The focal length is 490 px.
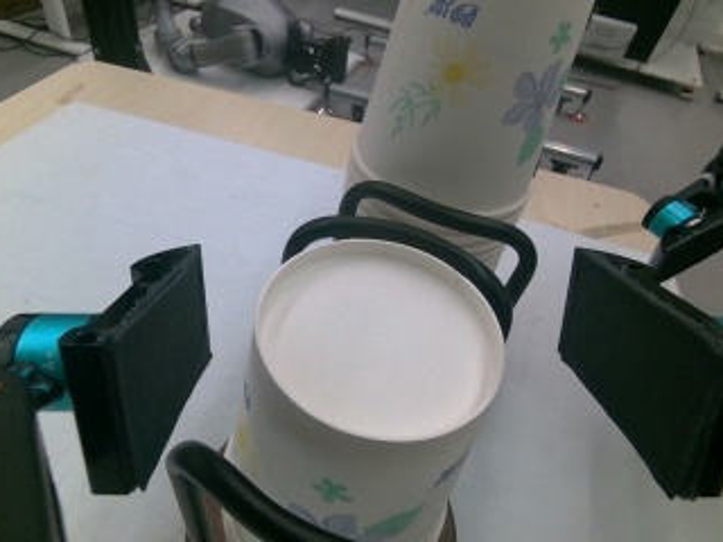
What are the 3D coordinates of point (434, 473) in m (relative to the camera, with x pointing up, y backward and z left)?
(-0.043, -0.105, -0.016)

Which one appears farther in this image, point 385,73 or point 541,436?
point 541,436

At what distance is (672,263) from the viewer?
181 mm

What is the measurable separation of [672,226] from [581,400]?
12.2cm

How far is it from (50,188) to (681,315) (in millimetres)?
371

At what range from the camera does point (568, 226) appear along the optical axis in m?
0.40

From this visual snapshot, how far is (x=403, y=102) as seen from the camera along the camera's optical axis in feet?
0.52

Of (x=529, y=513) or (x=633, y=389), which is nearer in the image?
(x=633, y=389)

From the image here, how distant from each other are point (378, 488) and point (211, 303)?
0.660ft

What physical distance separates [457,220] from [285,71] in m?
1.81

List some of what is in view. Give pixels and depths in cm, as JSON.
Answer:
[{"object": "top cup", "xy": [376, 373], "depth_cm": 10.7}]

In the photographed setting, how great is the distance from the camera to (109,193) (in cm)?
33.5

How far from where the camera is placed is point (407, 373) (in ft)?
0.36

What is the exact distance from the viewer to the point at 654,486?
241mm

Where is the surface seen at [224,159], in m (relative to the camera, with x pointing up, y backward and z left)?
(0.089, -0.384, 0.109)

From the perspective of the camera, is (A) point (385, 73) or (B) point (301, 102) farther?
(B) point (301, 102)

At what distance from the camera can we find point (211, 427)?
8.97 inches

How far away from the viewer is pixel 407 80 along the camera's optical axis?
0.504 ft
